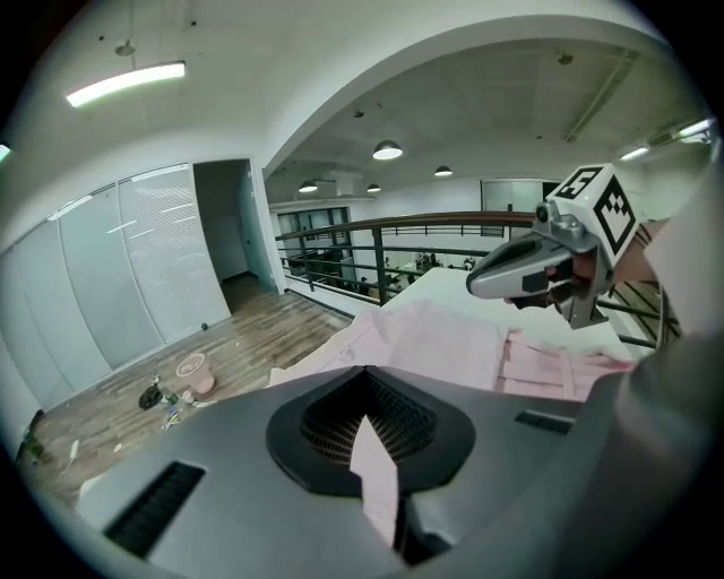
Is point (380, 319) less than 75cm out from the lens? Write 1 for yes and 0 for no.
1
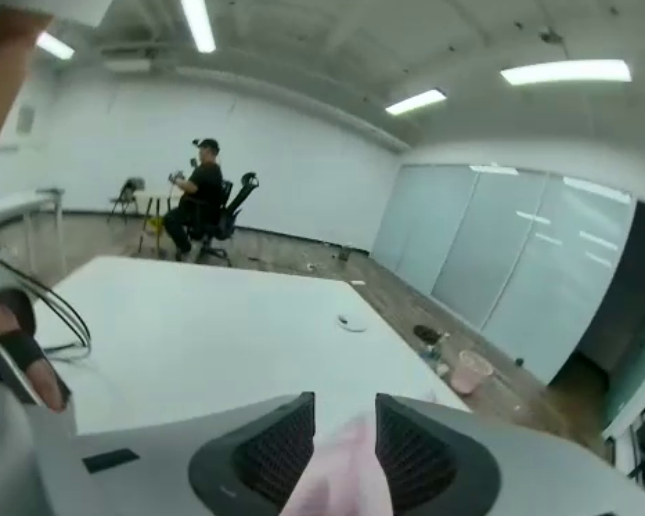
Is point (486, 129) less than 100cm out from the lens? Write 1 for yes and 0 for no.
0
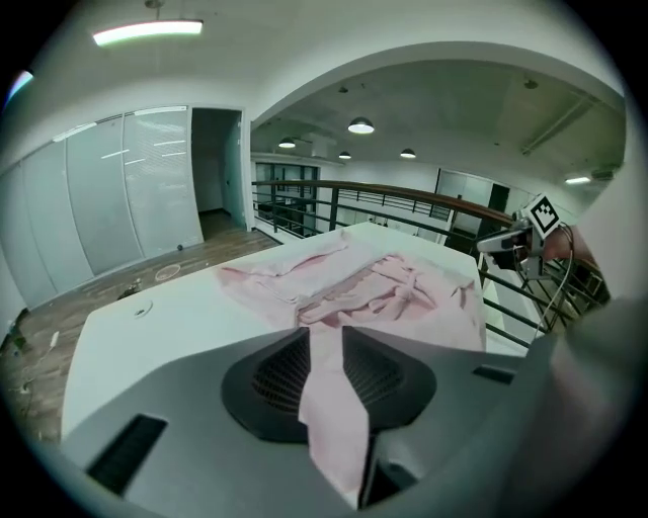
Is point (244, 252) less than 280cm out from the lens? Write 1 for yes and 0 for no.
1
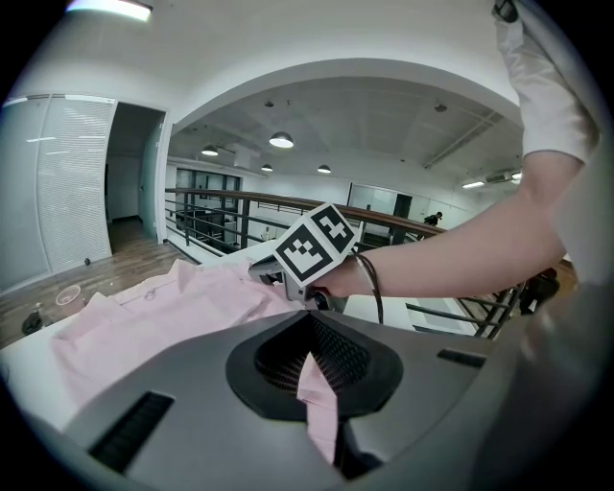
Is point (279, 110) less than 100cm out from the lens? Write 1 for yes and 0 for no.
0
